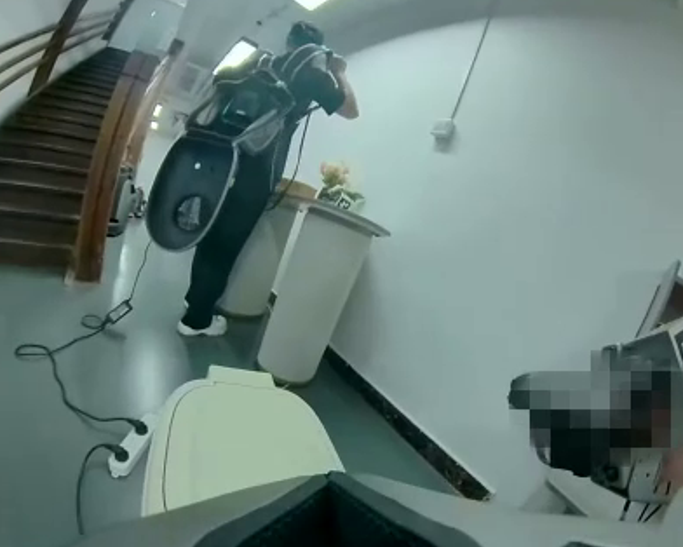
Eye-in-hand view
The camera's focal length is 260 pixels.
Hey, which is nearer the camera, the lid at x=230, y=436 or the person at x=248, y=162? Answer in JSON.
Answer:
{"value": "lid"}
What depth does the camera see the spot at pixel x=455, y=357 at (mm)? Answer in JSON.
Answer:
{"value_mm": 996}
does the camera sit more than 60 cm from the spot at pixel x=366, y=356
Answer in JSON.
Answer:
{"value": true}
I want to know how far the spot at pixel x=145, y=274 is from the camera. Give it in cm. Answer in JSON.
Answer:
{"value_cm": 164.6}
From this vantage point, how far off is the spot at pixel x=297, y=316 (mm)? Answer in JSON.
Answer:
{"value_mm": 1069}
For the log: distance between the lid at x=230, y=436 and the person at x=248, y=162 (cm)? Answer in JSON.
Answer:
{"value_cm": 104.1}
